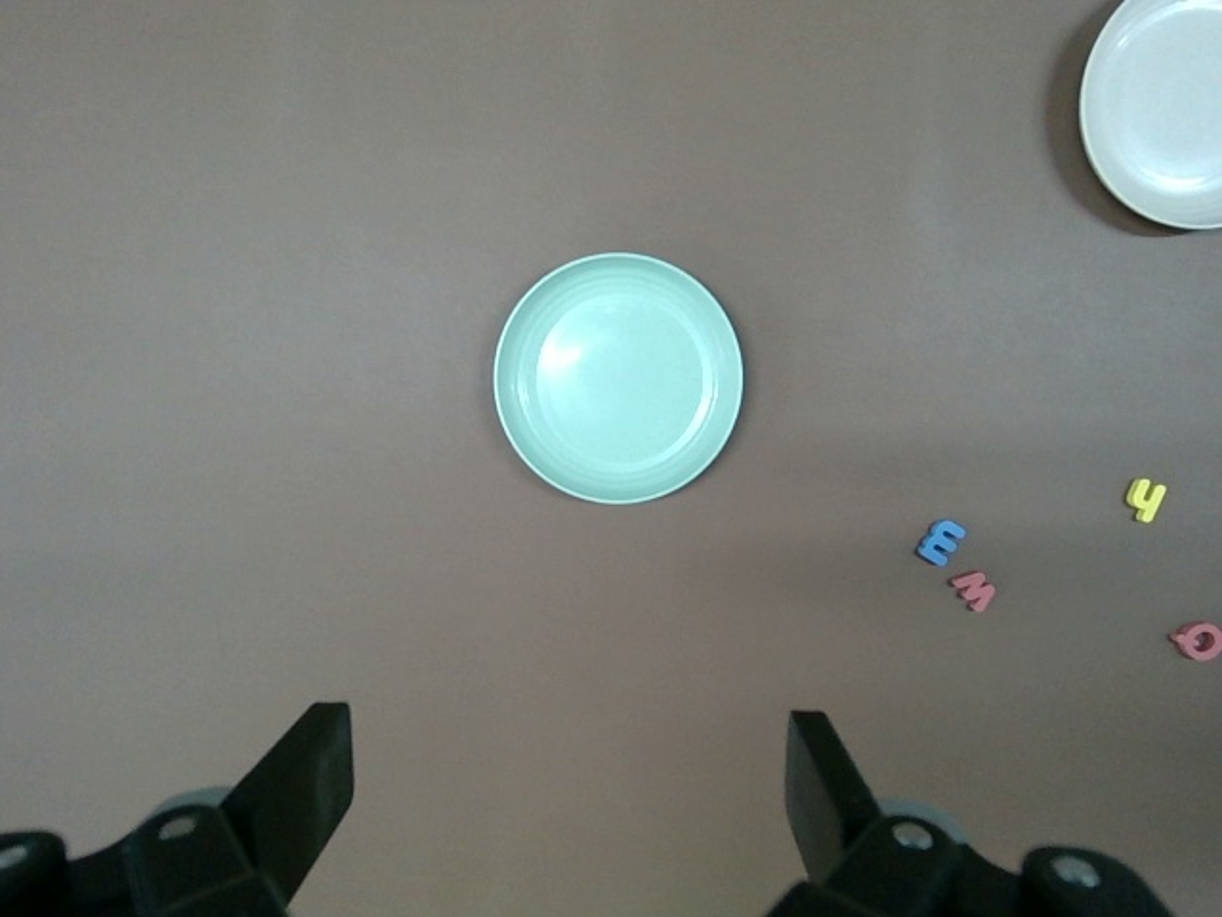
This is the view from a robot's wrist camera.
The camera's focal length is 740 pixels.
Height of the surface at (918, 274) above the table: 0 millimetres
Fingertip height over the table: 467 millimetres
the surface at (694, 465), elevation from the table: 22 millimetres
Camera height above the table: 623 millimetres
